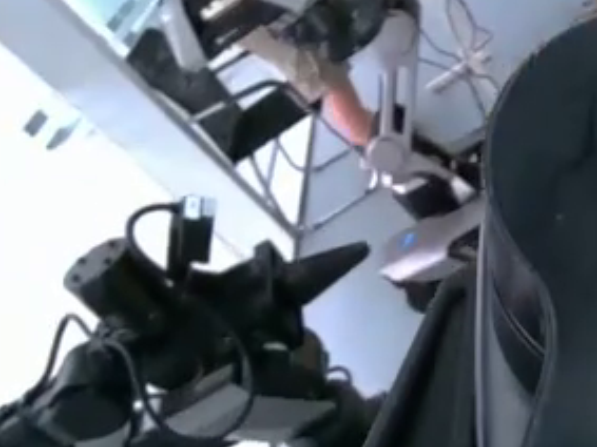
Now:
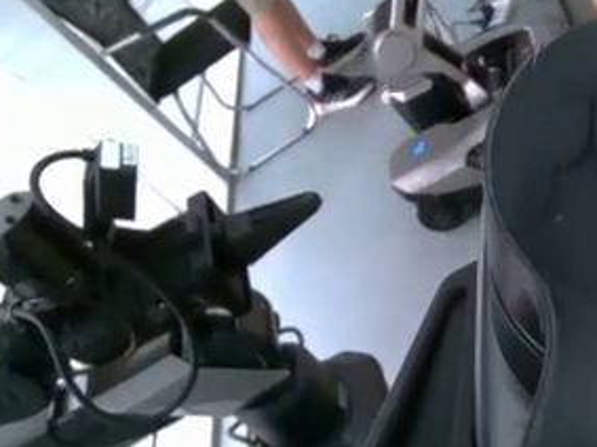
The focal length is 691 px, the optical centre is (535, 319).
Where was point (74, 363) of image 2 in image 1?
[150, 388]
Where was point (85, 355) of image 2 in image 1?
[160, 381]
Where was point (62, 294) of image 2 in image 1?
[144, 326]
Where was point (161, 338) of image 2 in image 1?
[225, 368]
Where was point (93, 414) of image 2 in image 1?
[163, 434]
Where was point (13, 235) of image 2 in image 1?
[109, 274]
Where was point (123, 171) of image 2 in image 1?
[202, 221]
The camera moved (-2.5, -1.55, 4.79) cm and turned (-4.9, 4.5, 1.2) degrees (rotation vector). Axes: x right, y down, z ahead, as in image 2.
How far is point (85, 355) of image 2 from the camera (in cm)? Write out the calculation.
Match in image 1: (160, 381)
Lens distortion: small
With the camera's turn undone = (160, 381) rotated by (4.9, -4.5, -1.2) degrees = (89, 332)
Disparity in y = 332 − 355 = -23 px
Pixels from centre = 332 − 319 = 13 px
Depth = (focal length × move down − pixels from centre × move ahead) ÷ disparity = (691 × (-1.55) − 13 × 4.79) ÷ (-23) = (-1071.05 − 62.27) ÷ (-23) = -1133.32 ÷ (-23) = 49.3 cm
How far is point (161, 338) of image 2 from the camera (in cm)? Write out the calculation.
Match in image 1: (225, 368)
Lens distortion: small
With the camera's turn undone = (225, 368) rotated by (4.9, -4.5, -1.2) degrees = (159, 317)
Disparity in y = 317 − 338 = -21 px
Pixels from centre = 317 − 319 = -2 px
Depth = (focal length × move down − pixels from centre × move ahead) ÷ disparity = (691 × (-1.55) − (-2) × 4.79) ÷ (-21) = (-1071.05 − (-9.58)) ÷ (-21) = -1061.47 ÷ (-21) = 50.5 cm
